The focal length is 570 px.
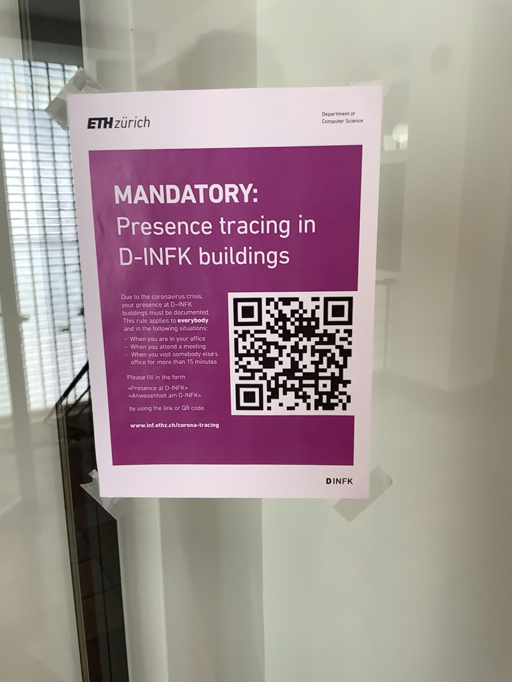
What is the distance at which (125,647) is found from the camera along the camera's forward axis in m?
1.03

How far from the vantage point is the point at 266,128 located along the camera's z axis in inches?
15.1

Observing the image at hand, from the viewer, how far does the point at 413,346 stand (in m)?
0.90

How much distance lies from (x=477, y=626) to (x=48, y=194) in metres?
0.98

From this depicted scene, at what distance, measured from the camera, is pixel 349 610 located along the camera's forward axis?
3.53ft

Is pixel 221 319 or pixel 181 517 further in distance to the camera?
pixel 181 517

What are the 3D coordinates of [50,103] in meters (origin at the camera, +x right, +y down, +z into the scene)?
(-0.16, -0.18, 0.44)

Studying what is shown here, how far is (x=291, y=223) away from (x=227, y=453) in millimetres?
180

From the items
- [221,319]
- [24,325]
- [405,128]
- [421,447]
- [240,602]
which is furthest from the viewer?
[240,602]

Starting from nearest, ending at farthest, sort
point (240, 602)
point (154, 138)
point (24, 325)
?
point (154, 138)
point (24, 325)
point (240, 602)

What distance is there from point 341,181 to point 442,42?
55cm

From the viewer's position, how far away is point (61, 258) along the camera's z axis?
89cm

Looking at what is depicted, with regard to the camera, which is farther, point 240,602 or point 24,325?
point 240,602

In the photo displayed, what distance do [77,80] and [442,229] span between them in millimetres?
570

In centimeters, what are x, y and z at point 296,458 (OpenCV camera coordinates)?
(3, 10, 44)

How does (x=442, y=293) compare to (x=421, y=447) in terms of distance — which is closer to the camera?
(x=442, y=293)

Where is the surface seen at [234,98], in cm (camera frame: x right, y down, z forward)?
(-1, -16, 39)

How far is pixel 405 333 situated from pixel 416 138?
29 centimetres

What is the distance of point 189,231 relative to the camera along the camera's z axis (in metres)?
0.40

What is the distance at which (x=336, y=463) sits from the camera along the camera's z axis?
441mm

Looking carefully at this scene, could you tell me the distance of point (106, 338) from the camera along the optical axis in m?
0.42

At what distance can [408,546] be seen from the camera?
38.5 inches

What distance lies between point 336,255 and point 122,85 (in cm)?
55
